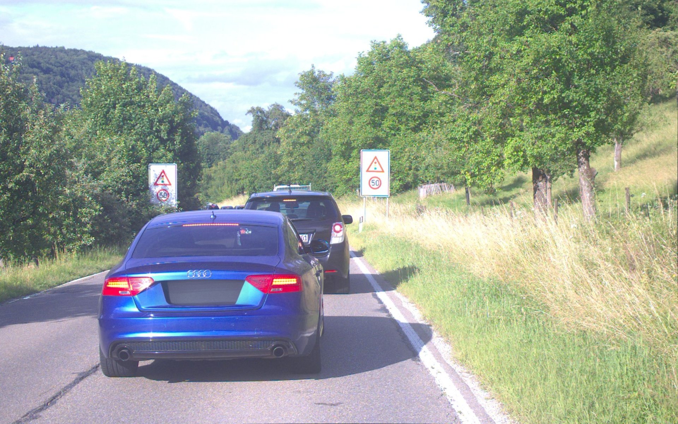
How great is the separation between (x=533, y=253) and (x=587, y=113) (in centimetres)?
816

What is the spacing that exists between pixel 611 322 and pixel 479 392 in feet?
5.41

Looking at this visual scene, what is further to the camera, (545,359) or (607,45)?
(607,45)

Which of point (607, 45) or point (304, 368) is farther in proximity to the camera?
point (607, 45)

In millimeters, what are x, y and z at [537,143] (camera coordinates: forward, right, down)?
(29970, 4964, -1584)

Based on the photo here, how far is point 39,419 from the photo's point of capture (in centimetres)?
841

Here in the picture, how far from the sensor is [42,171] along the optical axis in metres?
29.7

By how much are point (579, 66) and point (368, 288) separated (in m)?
7.86

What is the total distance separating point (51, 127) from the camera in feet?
97.7

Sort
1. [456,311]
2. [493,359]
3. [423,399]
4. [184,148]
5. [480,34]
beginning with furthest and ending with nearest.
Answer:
[184,148] > [480,34] > [456,311] > [493,359] > [423,399]

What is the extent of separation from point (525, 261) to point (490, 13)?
9.87 metres

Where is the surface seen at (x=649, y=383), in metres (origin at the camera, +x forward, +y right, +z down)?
(8.11, 2.10, 1.17)

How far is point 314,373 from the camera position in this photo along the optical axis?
32.3 ft

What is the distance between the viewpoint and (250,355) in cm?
911

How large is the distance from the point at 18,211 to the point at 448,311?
18605 millimetres

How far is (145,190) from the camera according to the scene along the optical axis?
54.5 metres

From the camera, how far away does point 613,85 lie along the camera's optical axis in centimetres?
2406

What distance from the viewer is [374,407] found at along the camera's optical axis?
8666 mm

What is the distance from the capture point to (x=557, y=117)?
81.6ft

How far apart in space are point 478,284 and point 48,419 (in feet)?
28.3

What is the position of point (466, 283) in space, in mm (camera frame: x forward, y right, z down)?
(16478, 1764, 1031)

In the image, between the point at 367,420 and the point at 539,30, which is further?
the point at 539,30

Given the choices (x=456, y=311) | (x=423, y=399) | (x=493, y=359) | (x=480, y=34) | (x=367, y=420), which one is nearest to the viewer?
(x=367, y=420)
